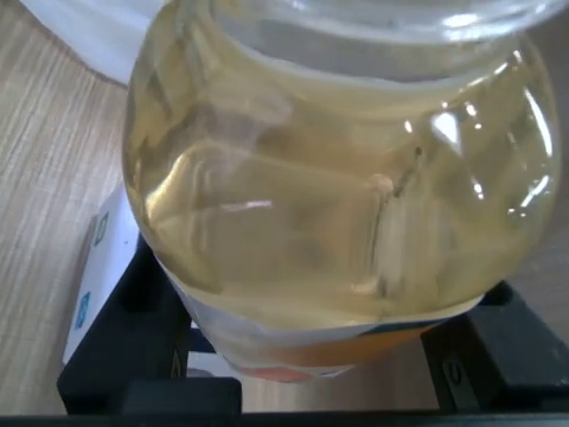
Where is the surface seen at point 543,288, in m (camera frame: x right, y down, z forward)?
(0.215, 0.063, 0.335)

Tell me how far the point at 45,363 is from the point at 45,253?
0.06 metres

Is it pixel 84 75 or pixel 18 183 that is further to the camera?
pixel 84 75

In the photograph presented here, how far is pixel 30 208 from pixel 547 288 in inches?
15.16

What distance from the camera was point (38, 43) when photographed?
0.25 metres

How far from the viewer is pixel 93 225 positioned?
226 mm

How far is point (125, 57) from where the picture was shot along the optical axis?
10.55 inches

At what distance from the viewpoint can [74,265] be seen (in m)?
0.21

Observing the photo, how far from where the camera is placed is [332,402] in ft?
0.95

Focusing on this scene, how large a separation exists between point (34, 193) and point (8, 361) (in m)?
0.09

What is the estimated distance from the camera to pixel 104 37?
257 mm

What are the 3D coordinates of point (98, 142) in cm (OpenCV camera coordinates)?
(-12.4, -4.7, 25.1)

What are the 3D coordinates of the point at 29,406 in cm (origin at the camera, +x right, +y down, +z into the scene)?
(-12.3, 9.3, 17.9)

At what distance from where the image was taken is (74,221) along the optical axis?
22.1 centimetres

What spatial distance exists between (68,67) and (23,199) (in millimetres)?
108

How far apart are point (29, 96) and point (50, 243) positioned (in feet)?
0.33

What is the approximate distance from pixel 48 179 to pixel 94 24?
0.11m

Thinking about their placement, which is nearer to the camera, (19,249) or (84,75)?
(19,249)

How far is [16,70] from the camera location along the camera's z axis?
23.7 cm

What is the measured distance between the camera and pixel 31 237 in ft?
0.67
